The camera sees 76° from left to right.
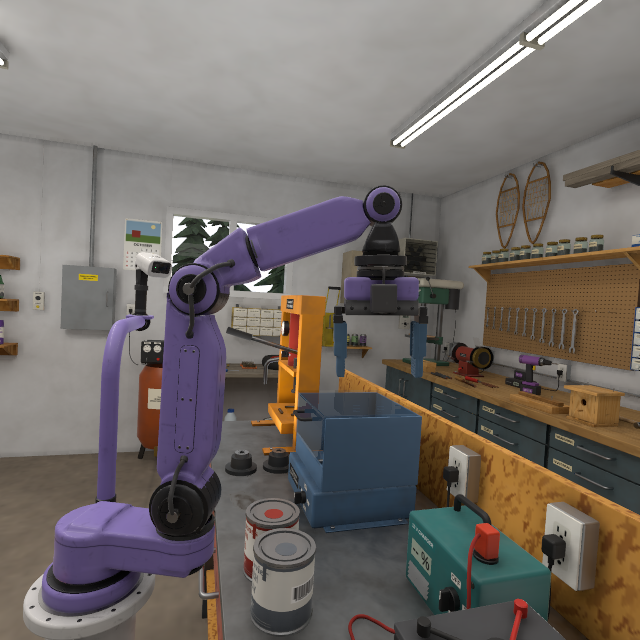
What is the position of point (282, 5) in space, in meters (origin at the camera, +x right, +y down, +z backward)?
(-0.152, -1.274, -1.665)

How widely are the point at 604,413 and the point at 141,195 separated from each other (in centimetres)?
363.3

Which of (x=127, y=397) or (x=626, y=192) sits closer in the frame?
(x=626, y=192)

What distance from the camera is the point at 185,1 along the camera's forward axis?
1673 millimetres

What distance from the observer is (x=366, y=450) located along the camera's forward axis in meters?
1.014

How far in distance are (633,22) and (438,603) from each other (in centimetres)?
219.5

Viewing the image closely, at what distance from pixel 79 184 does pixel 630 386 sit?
421.7 cm

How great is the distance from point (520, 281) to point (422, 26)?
2082 mm

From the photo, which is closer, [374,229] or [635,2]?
[374,229]

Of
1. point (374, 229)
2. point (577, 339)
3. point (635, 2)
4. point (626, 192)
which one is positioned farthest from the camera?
point (577, 339)

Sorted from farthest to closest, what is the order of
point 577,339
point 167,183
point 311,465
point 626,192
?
point 167,183 → point 577,339 → point 626,192 → point 311,465

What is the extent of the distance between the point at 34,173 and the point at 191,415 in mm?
3737

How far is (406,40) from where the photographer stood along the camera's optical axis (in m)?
1.838

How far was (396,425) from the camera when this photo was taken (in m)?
1.034

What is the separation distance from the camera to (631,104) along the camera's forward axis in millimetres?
2271

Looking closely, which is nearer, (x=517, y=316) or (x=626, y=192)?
(x=626, y=192)

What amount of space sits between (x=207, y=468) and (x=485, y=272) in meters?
3.395

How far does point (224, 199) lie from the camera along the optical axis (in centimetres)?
374.5

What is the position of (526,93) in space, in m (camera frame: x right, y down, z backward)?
(1.116, -1.224, -2.220)

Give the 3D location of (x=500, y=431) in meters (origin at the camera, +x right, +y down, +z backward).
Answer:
(1.085, 0.670, -2.470)

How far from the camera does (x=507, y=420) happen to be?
2.418 metres

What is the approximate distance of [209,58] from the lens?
206.3cm

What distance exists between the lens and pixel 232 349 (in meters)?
3.838
